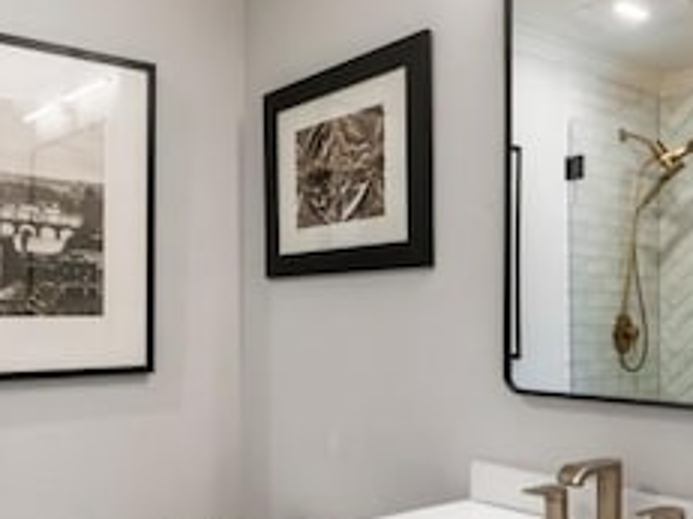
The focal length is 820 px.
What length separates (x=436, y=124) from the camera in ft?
5.87

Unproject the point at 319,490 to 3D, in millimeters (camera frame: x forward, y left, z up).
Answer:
(2006, 75, -581)

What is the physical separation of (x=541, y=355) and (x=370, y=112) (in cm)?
71

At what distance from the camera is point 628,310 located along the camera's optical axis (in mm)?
1450

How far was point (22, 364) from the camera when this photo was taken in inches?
73.8

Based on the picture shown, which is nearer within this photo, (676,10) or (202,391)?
(676,10)

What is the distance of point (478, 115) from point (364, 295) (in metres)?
0.49

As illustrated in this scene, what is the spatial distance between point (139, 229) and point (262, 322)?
1.36 ft

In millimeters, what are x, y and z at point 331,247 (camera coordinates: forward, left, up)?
(1987, 45, 22)

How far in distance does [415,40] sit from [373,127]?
212 mm

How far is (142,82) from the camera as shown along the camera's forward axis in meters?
2.13

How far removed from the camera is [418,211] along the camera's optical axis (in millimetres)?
1790

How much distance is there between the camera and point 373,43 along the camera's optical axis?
1.95 m

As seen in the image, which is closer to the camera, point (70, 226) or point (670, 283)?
point (670, 283)

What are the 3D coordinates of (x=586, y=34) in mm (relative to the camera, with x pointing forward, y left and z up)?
(1533, -418, 393)

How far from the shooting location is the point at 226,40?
234 centimetres

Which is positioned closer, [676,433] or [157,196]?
[676,433]

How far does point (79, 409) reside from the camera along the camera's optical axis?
6.50 feet

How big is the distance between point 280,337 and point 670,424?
106 centimetres

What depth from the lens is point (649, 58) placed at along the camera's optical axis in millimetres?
1457

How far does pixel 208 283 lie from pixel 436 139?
802 mm
